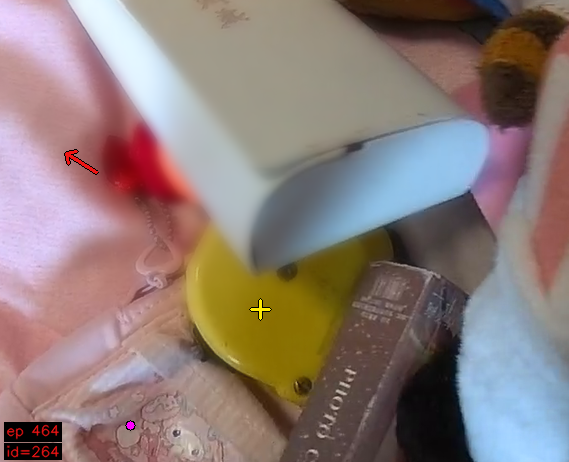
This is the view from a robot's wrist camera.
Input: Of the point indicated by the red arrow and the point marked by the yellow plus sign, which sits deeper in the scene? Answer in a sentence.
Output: Checking the point indicated by the red arrow against the point marked by the yellow plus sign, the farther from the camera turns out to be the point indicated by the red arrow.
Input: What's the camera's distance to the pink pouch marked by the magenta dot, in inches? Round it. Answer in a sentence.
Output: The pink pouch marked by the magenta dot appears at a camera distance of 6 in.
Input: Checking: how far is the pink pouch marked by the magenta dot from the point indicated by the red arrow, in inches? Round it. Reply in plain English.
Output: Straight-line distance, the pink pouch marked by the magenta dot to the point indicated by the red arrow: 3 in.
